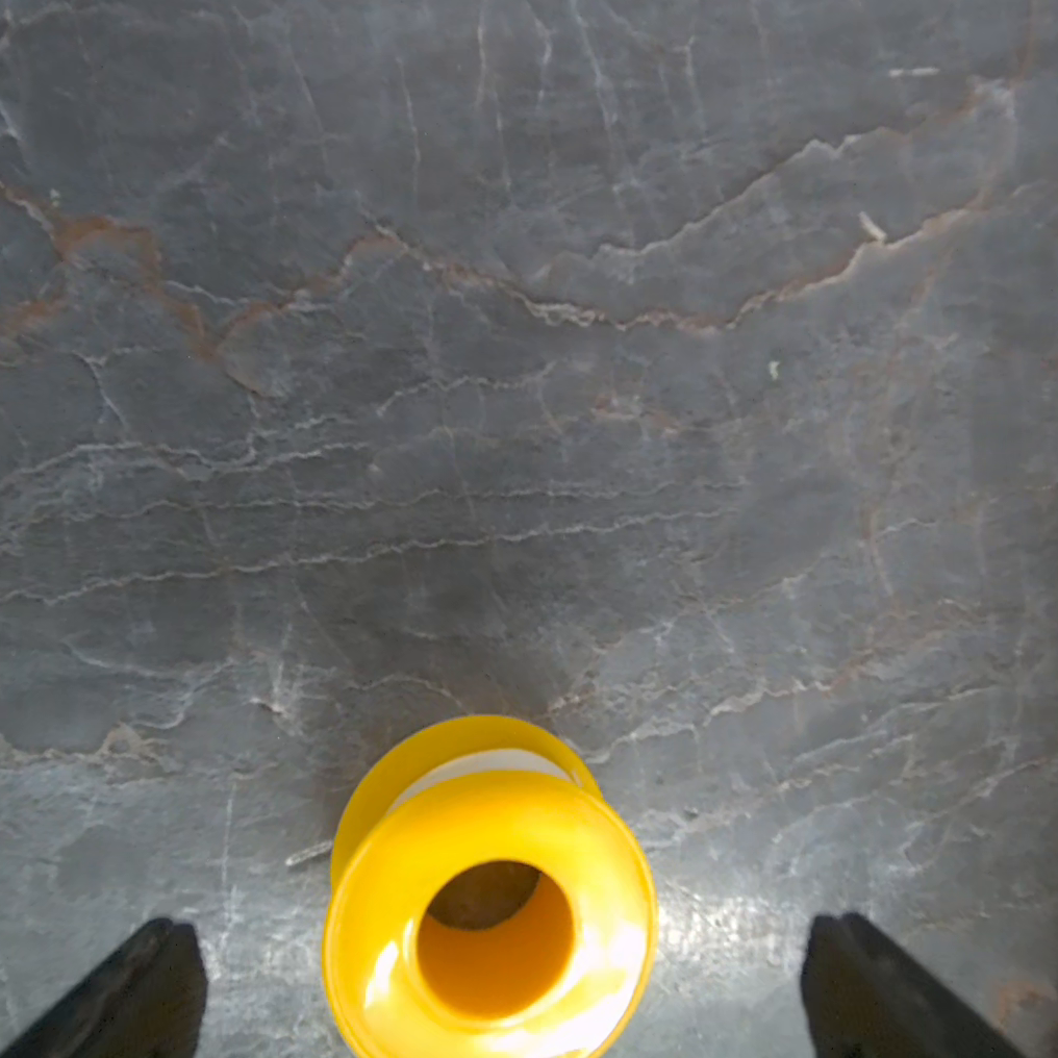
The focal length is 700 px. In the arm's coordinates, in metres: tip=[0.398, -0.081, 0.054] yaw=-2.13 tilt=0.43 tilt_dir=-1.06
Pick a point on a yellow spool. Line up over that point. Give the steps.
Yellow spool: pixel (487, 958)
Going straight down, the gripper lands at: (473, 861)
Gap right in the image: about 0.005 m
Gap up in the image: about -0.025 m
Image right, in the arm's axes = (cos(yaw), sin(yaw)) = (cos(-2.13), sin(-2.13)) = (-0.531, -0.848)
Image up, in the arm's axes = (-sin(yaw), cos(yaw)) = (0.848, -0.531)
Move = gap right * image right + gap up * image up = 0.005 * (-0.531, -0.848) + (-0.025) * (0.848, -0.531) = (-0.024, 0.009) m
Target = tip + move = (0.398, -0.081) + (-0.024, 0.009) = (0.374, -0.072) m
Distance to move = sqrt((-0.024)^2 + 0.009^2) = 0.026 m
Lined up before moving (within 0.02 m)? 0.026 >= 0.02, so no
